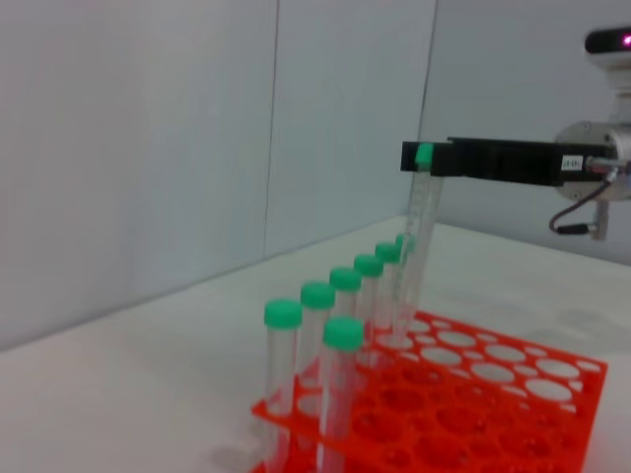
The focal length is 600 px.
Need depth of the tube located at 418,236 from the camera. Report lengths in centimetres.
around 45.6 cm
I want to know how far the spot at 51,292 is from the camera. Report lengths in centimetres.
around 50.9 cm
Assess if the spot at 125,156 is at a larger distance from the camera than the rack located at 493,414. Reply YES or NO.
YES
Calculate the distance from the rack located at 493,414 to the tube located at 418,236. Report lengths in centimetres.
around 14.5 cm
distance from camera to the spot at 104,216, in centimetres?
around 53.1 cm
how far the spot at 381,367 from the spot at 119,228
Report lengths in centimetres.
around 27.9 cm
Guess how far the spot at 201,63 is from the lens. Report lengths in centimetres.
around 57.5 cm
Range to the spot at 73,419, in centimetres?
around 40.6 cm
